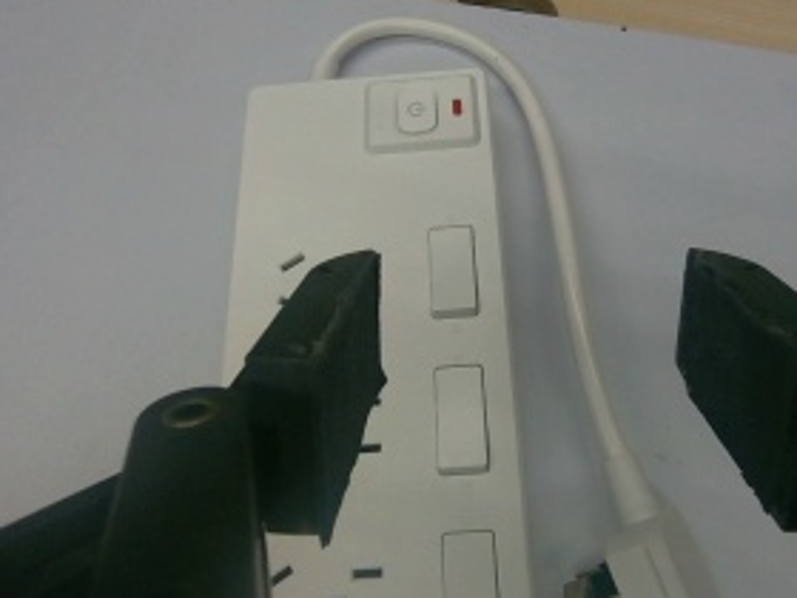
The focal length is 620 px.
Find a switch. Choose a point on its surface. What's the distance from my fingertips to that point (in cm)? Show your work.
Where the fingertips would meet: pixel (526, 294), depth ≈ 11.2 cm
Switch: pixel (462, 457), depth ≈ 16.6 cm
Ahead = object depth - fingertip depth = 16.6 - 11.2 = 5.4 cm
Right of the fingertips ≈ -1.3 cm
Down from the fingertips ≈ 4.7 cm
Total distance = sqrt(ahead^2 + right^2 + down^2) = sqrt(5.4^2 + (-1.3)^2 + 4.7^2) = 7.3 cm
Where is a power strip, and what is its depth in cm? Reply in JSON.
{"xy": [365, 177], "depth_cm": 20.2}
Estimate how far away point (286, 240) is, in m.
0.195
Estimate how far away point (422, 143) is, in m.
0.204
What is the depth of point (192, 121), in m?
0.243
